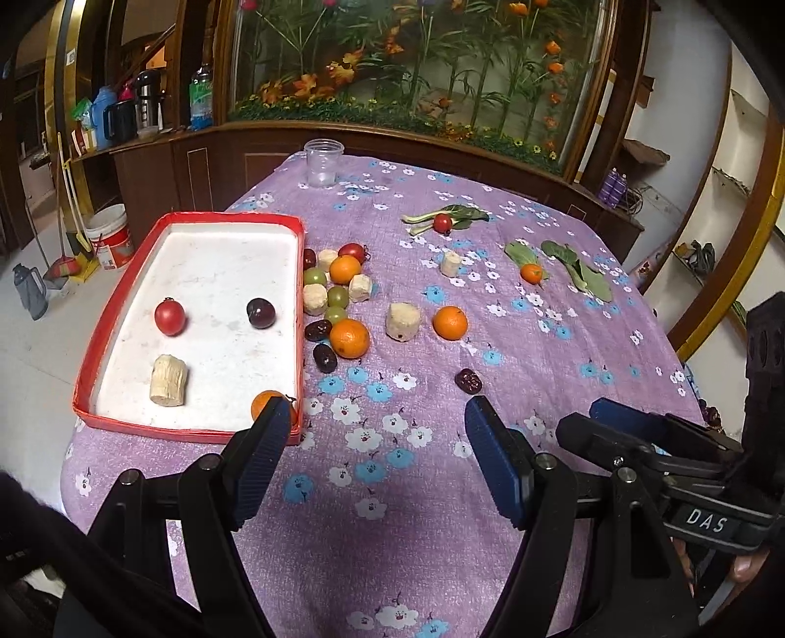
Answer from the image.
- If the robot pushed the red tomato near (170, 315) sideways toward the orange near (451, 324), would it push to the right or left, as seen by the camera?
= right
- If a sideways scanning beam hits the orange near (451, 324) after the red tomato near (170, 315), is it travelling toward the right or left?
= right
